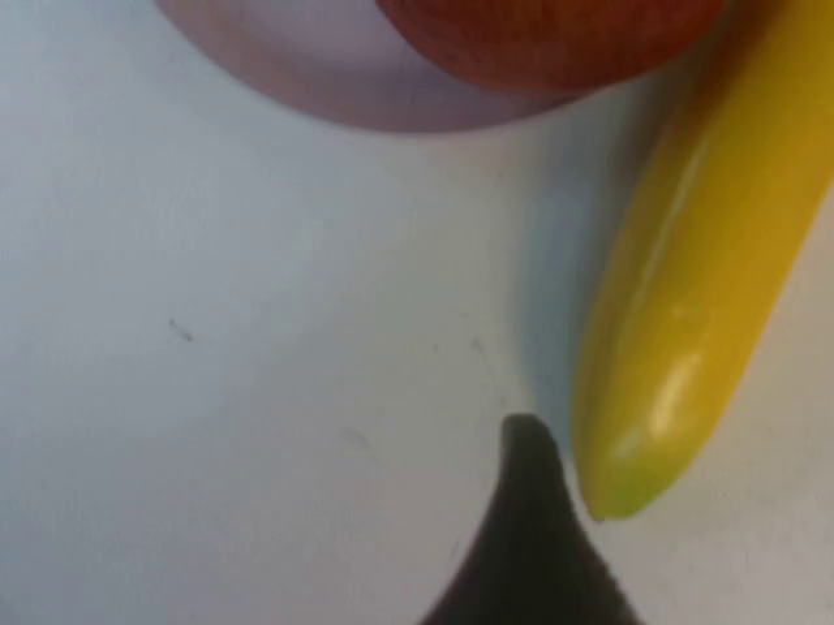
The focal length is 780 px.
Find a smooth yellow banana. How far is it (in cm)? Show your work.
Position in the image: (691, 300)
Opposite edges: (626, 219), (779, 290)
Span in pixels = √((779 - 626)² + (290 - 219)²) = 169 px
True span ≈ 3.4 cm
Depth = focal length · true span / span in pixels = 780 · 3.4 / 169 = 15.7 cm
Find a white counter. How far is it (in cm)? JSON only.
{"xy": [235, 389], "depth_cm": 21.7}
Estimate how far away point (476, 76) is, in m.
0.152
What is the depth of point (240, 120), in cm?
21.0
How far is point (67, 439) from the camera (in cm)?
22.9
